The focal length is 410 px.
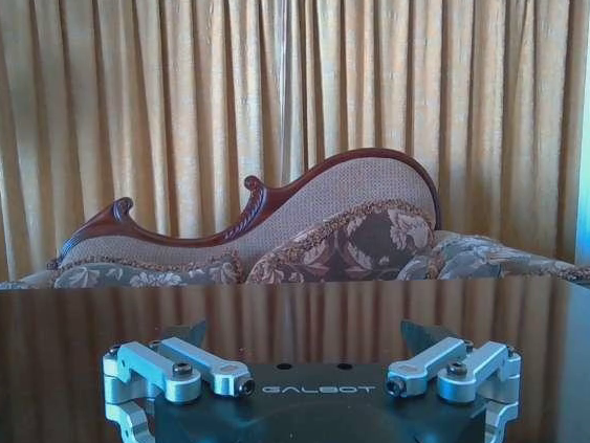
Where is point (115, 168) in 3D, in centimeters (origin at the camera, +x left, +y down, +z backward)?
(99.8, -29.8, -226.0)

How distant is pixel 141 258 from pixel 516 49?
7.365 ft

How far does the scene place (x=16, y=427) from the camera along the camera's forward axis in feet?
0.842

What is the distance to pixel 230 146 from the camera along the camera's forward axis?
2.260 m

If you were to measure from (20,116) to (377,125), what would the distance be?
1960mm

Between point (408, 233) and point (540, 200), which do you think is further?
point (540, 200)

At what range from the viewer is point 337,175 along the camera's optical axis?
5.715ft

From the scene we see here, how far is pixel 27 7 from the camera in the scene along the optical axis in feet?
7.005

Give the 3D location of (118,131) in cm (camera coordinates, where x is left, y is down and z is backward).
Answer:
(96.4, -49.4, -222.6)

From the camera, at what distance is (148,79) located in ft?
7.217

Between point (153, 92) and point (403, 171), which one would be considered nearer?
point (403, 171)

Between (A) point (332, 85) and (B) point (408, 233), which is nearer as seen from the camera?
(B) point (408, 233)

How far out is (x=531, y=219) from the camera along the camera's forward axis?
2384 millimetres

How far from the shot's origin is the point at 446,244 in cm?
149.2

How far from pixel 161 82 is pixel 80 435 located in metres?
2.220

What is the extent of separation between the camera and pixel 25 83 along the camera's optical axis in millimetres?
2174

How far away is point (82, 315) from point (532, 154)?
2.525 meters

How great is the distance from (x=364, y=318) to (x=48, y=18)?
248.8cm

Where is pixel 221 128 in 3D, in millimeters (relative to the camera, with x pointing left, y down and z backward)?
(400, -508, -2236)

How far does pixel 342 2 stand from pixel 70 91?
5.067ft

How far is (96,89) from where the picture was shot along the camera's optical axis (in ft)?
7.225
